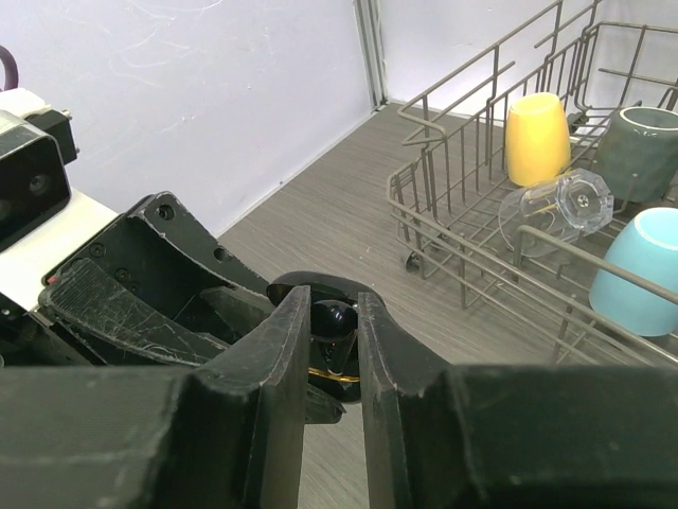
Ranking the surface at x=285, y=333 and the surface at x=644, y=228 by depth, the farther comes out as the surface at x=644, y=228.
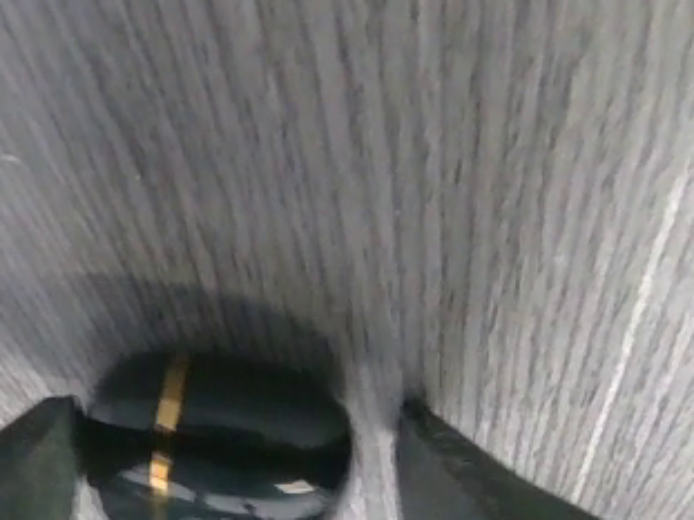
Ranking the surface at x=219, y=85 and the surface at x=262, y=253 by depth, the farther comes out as the surface at x=262, y=253.
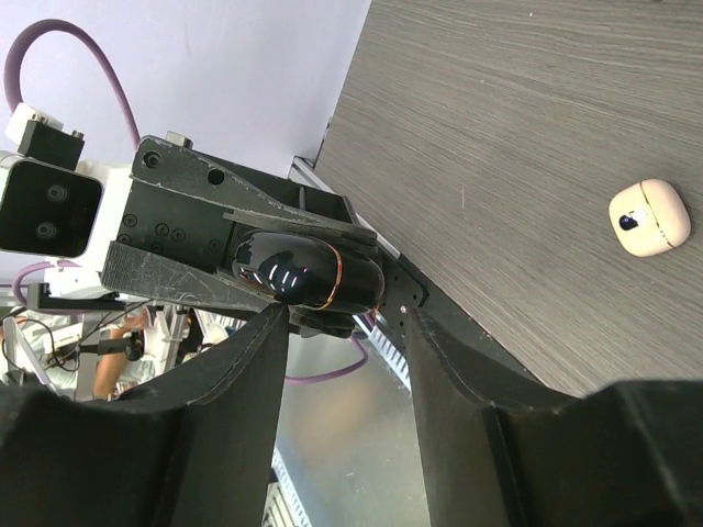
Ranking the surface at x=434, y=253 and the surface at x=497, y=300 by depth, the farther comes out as the surface at x=434, y=253.
